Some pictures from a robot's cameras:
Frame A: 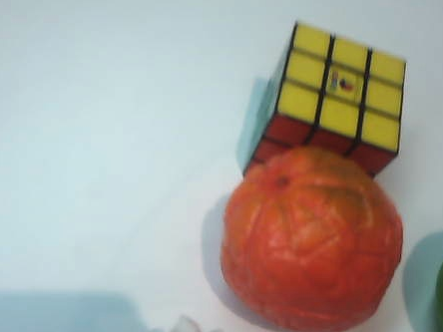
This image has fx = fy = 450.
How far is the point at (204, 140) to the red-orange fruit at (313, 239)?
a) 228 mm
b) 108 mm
b) 108 mm
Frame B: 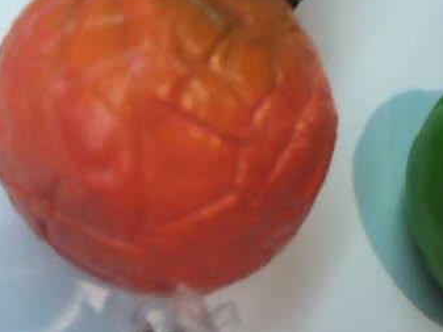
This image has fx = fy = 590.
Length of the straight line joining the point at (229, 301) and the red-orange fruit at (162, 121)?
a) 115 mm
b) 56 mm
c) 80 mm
c) 80 mm
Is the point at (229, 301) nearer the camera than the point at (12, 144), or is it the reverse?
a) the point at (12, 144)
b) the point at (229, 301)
a) the point at (12, 144)
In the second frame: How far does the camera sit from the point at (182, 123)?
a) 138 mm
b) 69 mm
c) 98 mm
c) 98 mm
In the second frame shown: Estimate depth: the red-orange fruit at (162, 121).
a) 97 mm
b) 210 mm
a) 97 mm
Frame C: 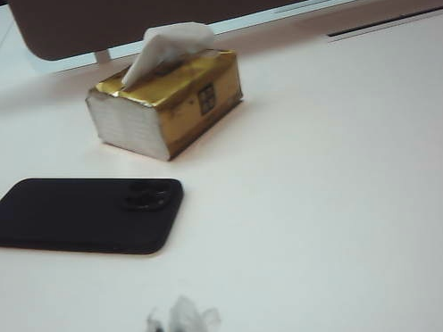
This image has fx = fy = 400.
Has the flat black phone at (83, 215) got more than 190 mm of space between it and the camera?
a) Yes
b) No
a) Yes
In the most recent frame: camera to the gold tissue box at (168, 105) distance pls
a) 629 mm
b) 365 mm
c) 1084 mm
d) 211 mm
b) 365 mm
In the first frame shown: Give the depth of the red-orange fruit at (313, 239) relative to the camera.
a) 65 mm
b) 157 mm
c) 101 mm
b) 157 mm
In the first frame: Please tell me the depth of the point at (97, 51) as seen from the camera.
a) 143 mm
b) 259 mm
b) 259 mm
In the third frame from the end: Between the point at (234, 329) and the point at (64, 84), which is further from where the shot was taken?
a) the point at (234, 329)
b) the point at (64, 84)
b) the point at (64, 84)
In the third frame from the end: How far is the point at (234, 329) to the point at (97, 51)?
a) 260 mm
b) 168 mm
b) 168 mm
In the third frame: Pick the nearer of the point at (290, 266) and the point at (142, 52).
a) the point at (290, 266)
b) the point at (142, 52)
a) the point at (290, 266)
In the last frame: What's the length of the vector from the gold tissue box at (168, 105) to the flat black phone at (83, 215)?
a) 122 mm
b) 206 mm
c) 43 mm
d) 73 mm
a) 122 mm
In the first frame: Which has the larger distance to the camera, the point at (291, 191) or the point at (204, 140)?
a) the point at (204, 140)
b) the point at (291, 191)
a) the point at (204, 140)
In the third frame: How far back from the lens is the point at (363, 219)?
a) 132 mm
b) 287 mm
b) 287 mm
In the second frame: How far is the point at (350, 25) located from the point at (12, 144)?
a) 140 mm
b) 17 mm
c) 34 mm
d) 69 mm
a) 140 mm
